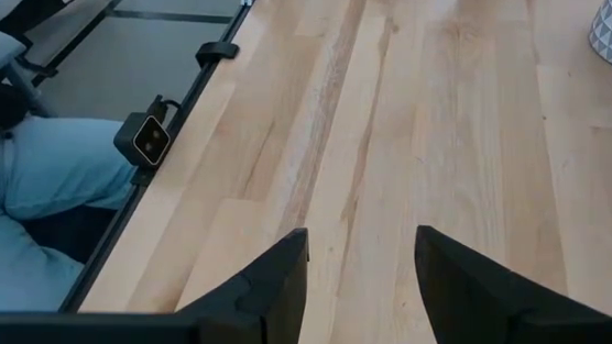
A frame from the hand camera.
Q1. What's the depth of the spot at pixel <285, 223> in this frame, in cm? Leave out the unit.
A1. 35.3

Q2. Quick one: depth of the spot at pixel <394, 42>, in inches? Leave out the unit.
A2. 19.3

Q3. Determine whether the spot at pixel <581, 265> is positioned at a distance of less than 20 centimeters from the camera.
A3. nope

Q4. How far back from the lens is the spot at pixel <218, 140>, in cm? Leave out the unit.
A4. 42.9

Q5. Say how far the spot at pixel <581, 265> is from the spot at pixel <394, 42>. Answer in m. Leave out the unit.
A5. 0.348

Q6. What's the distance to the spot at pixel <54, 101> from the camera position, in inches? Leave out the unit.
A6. 73.0

